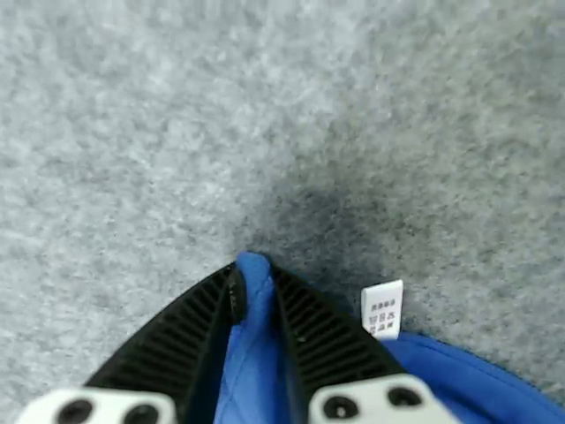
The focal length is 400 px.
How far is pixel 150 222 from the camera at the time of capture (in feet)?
0.413

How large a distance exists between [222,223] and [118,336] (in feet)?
0.218

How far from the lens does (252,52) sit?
0.324ft

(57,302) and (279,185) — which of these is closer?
(279,185)

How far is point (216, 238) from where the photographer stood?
127 mm

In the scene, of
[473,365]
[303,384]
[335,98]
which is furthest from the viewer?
[473,365]

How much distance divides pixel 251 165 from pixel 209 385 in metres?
0.057

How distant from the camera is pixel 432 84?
9.9 cm

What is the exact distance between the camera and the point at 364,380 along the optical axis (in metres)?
0.080

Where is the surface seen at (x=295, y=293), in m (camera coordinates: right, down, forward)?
(0.007, 0.024, 0.112)

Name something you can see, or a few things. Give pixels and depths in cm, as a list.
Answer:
- white tag [381,309]: 13.3 cm

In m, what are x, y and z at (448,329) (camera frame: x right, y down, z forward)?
(0.060, 0.041, 0.136)

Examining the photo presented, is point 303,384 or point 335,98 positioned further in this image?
point 335,98

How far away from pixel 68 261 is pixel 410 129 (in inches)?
4.53

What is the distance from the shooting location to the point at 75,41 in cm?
10.1

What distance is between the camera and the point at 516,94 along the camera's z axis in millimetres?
99

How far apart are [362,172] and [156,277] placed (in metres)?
0.076

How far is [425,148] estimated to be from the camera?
0.351 feet
